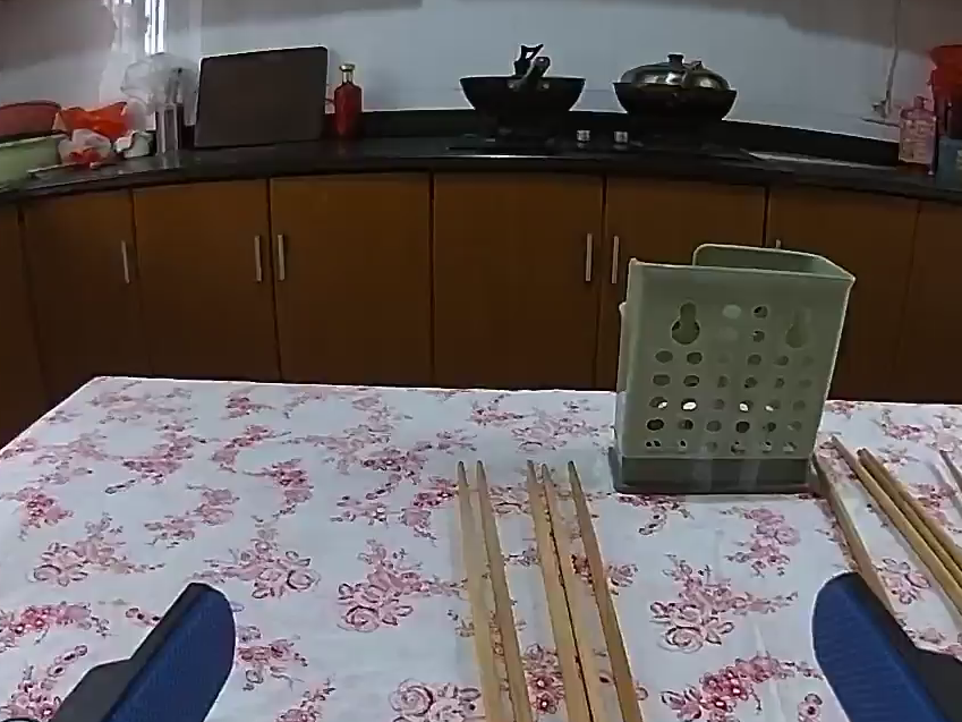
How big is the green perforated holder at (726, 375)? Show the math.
Physical span ≈ 15.6 cm
Edges: (722, 493), (740, 246)
Span in pixels = √((740 − 722)² + (493 − 246)²) = 248 px
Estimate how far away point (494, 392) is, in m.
0.547
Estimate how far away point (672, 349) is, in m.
0.388
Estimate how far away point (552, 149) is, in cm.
152.9
